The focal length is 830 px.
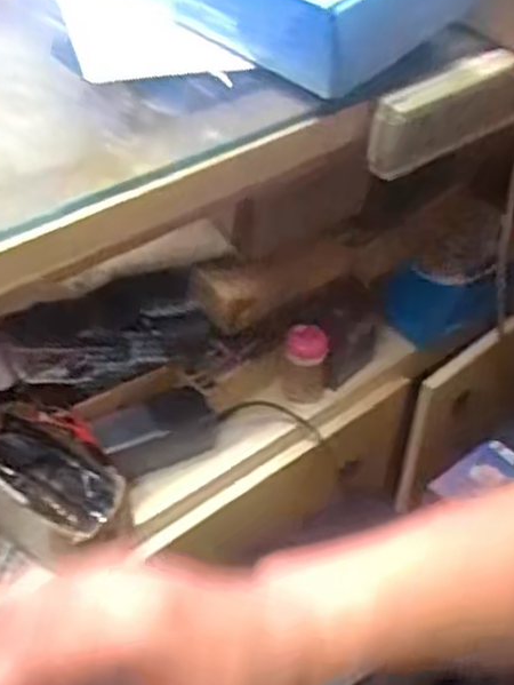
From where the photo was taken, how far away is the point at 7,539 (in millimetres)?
768

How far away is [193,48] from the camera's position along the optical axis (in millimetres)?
787

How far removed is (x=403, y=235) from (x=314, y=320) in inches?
6.18

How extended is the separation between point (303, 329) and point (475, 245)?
24.0 cm

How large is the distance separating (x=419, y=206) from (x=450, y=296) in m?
0.11

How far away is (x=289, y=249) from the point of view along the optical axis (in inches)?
36.88

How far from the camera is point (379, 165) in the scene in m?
0.71

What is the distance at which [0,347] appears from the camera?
2.668ft

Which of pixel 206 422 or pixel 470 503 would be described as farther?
pixel 206 422

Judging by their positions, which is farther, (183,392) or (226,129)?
(183,392)

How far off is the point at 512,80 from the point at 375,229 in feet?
0.97

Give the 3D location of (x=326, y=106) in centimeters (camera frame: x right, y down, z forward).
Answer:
(5.1, -16.9, 63.0)

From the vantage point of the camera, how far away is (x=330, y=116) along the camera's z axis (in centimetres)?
63.7

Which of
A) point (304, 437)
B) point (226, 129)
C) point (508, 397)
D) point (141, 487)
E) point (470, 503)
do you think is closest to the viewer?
point (470, 503)

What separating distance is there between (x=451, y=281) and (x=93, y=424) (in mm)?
443

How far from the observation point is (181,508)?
32.14 inches

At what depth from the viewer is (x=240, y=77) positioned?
67.4cm

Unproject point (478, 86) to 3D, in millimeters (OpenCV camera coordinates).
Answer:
(177, -202, 688)

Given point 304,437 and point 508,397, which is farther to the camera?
point 508,397

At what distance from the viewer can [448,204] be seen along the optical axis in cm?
99.1

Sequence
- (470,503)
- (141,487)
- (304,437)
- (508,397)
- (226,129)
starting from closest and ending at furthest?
(470,503) < (226,129) < (141,487) < (304,437) < (508,397)

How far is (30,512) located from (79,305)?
0.690 feet

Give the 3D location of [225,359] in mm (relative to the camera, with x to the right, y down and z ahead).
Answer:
(-34, 20, 913)
